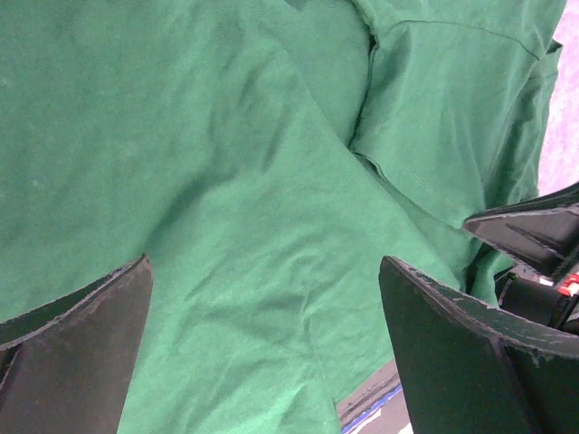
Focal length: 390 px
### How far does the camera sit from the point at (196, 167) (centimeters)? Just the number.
21.5

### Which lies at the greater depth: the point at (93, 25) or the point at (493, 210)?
point at (493, 210)

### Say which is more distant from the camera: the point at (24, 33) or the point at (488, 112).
point at (488, 112)

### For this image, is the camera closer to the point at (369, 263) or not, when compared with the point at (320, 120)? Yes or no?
no

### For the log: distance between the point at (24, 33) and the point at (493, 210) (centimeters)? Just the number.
35.6

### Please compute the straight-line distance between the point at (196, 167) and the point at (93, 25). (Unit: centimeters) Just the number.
8.2

